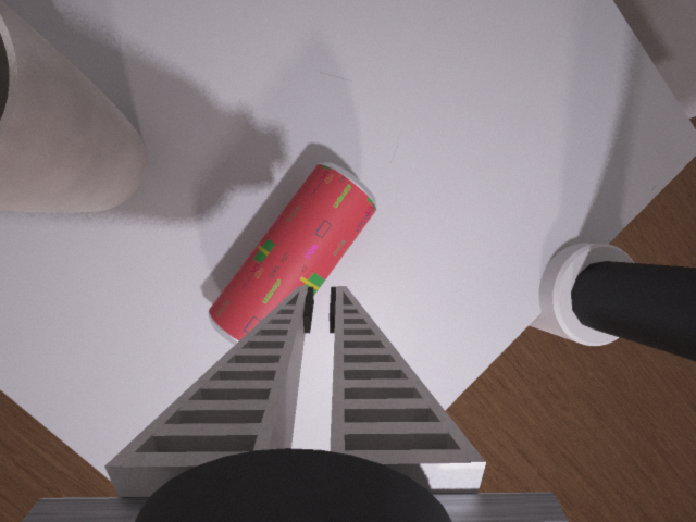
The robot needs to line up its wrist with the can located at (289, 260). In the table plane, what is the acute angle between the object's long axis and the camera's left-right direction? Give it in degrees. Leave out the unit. 53
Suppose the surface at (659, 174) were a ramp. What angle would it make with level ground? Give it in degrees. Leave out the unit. 0
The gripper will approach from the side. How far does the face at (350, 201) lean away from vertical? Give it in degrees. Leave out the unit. 77
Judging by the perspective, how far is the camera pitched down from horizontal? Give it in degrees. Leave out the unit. 80
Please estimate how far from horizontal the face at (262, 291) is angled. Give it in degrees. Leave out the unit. 11
